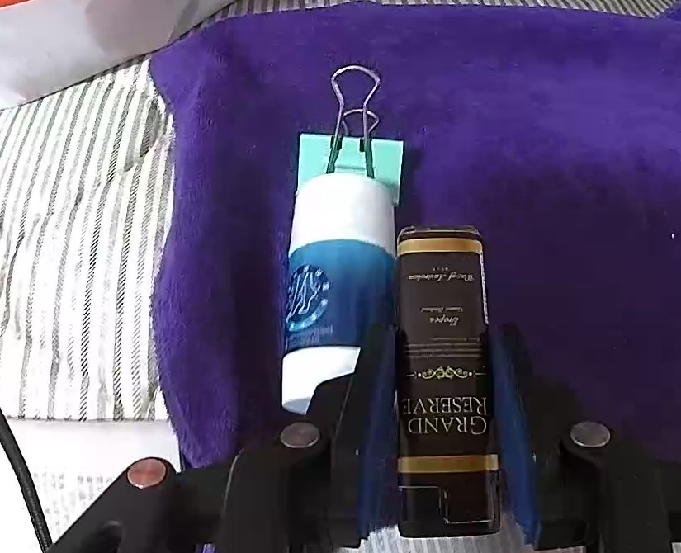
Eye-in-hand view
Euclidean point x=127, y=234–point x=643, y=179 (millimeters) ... 234
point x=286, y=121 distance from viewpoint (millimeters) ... 214
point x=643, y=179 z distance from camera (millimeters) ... 201
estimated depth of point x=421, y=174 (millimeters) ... 206
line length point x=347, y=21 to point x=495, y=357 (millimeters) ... 171
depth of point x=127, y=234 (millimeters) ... 206
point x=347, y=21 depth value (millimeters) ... 210
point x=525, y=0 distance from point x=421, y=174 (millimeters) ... 169
